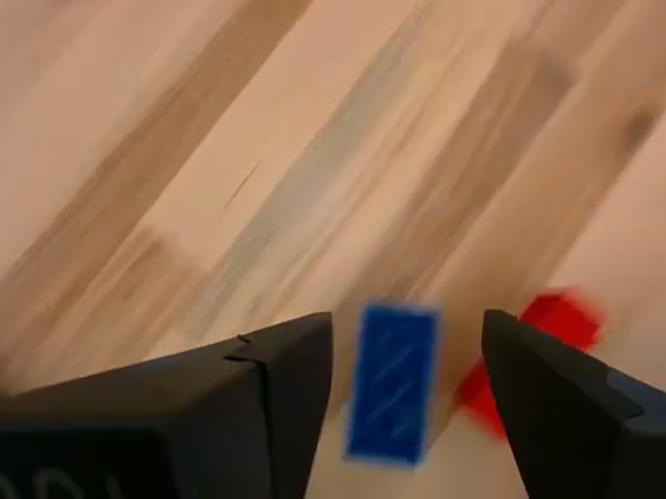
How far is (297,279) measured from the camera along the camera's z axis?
22.1 cm

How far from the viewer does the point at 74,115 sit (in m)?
0.241

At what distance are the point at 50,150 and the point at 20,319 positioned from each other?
0.283 ft

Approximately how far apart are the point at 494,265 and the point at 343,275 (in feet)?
0.242

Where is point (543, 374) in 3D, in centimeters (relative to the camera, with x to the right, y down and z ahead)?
(3.6, 2.1, 7.3)

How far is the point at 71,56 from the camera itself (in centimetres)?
24.5

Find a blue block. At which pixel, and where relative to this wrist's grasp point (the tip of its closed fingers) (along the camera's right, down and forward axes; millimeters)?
(391, 381), offset (7, 37, 83)

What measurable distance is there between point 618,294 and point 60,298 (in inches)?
10.74

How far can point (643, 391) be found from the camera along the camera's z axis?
0.062 metres

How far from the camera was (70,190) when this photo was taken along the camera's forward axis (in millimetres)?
236

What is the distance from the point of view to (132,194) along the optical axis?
23.3cm

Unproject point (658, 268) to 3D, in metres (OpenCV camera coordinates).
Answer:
(0.159, 0.009, 0.206)

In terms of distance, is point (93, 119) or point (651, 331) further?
point (93, 119)

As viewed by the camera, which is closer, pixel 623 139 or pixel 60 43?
pixel 623 139

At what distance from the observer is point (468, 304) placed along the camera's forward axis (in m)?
0.212

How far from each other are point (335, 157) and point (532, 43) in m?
0.118

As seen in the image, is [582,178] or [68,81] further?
[68,81]

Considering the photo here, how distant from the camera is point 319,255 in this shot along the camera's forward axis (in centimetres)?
22.1
